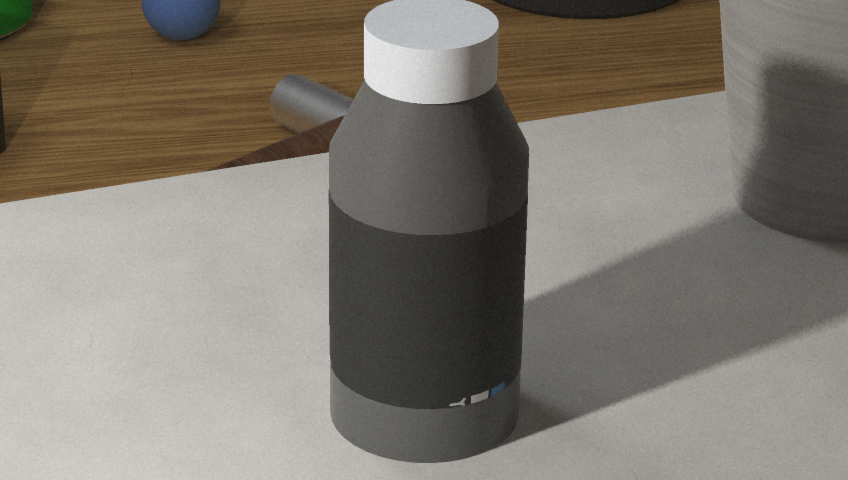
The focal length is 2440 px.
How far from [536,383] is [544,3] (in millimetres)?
776

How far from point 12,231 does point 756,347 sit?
20.5 cm

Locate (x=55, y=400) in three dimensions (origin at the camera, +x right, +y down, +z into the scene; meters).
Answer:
(-0.090, 0.039, 0.594)

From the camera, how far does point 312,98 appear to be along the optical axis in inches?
47.67

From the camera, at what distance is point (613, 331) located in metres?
0.627

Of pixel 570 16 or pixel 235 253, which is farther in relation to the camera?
pixel 570 16

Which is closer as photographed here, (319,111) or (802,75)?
(802,75)

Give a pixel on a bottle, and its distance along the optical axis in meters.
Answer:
(427,240), 0.543 meters

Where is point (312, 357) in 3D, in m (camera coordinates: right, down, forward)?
(-0.028, 0.030, 0.613)

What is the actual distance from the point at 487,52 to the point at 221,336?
4.93 inches

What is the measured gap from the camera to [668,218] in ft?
2.236

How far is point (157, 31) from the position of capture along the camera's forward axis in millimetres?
1322

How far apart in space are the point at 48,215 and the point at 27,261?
0.087 ft

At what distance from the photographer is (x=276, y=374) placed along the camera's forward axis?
0.606 meters

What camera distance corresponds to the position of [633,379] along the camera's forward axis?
606 mm

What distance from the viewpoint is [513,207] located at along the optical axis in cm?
55.1

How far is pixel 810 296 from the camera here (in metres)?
0.644

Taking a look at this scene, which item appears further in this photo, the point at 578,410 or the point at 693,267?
the point at 693,267
